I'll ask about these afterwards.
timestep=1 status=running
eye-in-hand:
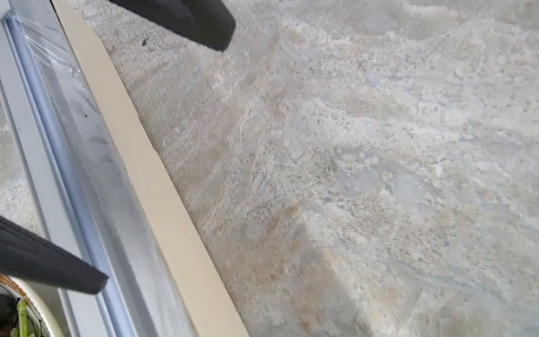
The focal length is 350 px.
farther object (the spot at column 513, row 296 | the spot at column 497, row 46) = The spot at column 497, row 46
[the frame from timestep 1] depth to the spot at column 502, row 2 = 7.9 inches
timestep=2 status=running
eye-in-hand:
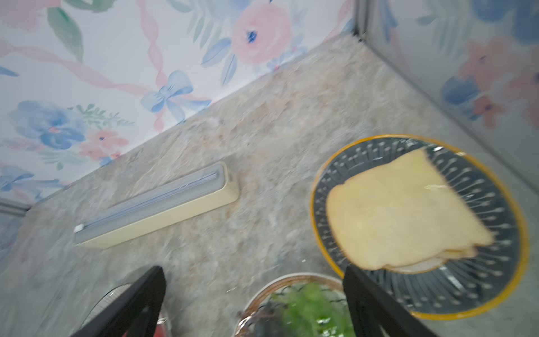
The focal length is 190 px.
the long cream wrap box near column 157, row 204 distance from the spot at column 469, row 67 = 21.6 inches
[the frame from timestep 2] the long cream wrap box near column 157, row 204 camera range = 13.7 inches
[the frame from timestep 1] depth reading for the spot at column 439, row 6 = 8.2 inches
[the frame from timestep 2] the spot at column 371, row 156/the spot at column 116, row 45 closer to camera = The spot at column 371, row 156
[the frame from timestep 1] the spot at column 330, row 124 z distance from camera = 7.8 inches
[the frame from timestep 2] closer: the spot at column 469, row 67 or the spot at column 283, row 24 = The spot at column 469, row 67
